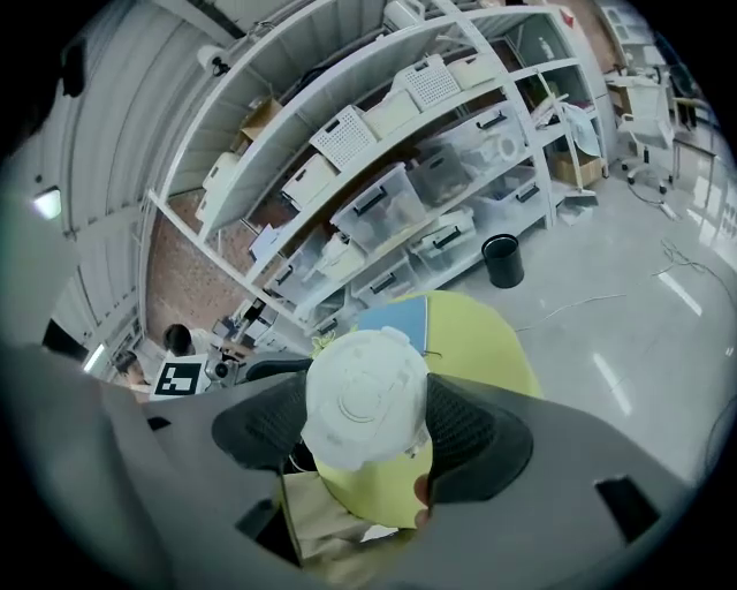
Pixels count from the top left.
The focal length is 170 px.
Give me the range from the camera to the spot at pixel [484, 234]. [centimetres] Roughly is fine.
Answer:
About 96 cm.
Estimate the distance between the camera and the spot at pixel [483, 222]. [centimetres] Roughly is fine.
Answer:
I'd estimate 92 cm.
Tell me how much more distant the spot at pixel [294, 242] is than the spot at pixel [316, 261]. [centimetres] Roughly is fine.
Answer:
Roughly 43 cm farther from the camera.
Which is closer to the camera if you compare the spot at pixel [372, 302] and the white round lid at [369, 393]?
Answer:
Pretty sure it's the white round lid at [369, 393].
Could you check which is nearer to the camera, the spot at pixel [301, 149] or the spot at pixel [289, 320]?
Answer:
The closer one is the spot at pixel [301, 149].
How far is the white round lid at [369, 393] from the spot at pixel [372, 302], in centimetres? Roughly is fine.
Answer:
Looks like 108 cm.
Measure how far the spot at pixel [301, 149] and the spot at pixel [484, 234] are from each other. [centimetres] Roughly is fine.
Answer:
Roughly 146 cm in a straight line.
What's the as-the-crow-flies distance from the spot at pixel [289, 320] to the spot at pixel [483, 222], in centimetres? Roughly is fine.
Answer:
That's roughly 184 cm.
